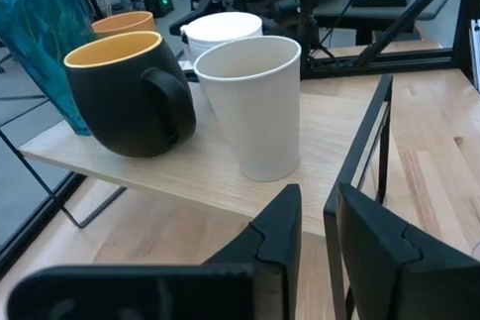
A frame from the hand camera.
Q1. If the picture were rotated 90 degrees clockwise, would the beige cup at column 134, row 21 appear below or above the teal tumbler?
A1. Below.

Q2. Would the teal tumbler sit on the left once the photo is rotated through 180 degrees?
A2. No.

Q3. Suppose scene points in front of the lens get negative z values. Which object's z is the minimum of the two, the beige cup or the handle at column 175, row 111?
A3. The beige cup.

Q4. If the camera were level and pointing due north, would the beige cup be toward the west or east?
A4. West.

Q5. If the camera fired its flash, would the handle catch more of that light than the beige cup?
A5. Yes.

